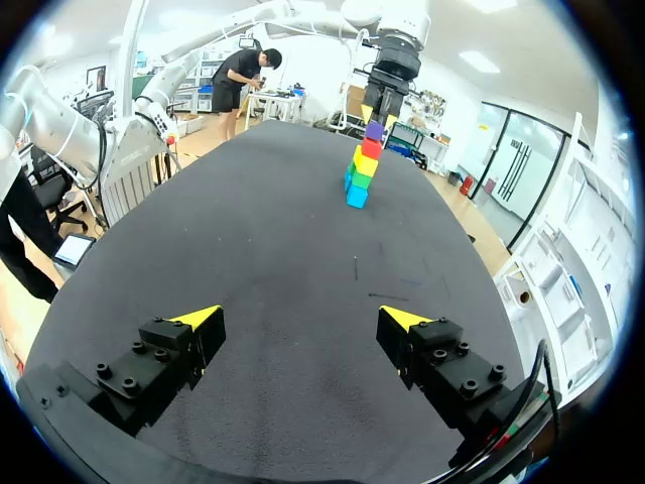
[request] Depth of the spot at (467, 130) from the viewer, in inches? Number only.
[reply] 130
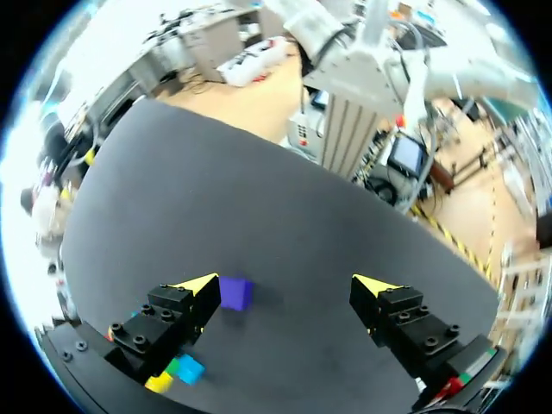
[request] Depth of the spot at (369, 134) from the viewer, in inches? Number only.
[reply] 18
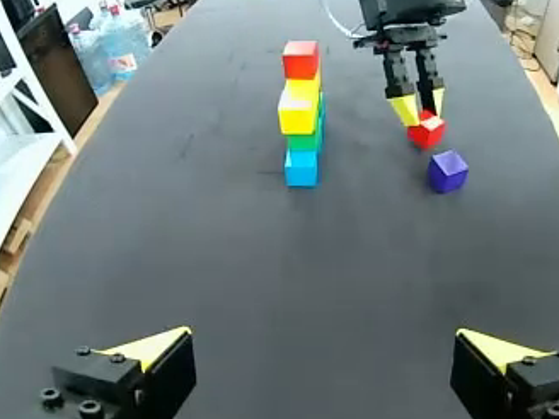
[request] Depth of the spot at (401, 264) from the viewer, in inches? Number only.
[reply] 12
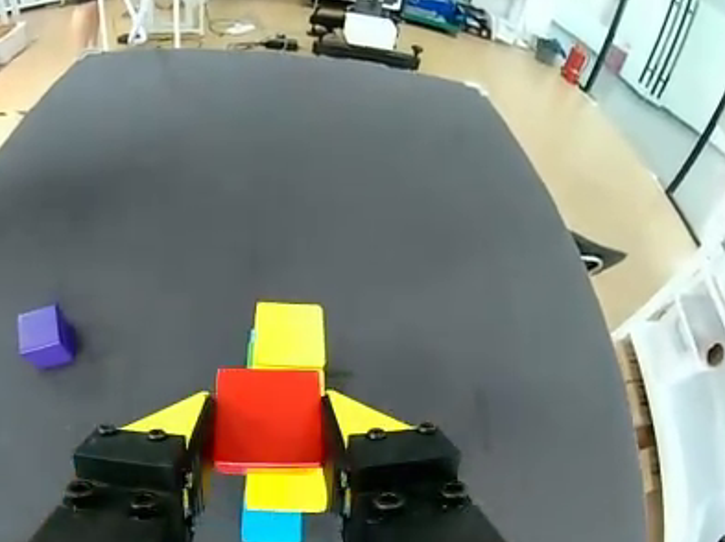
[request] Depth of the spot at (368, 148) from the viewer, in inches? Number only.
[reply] 16
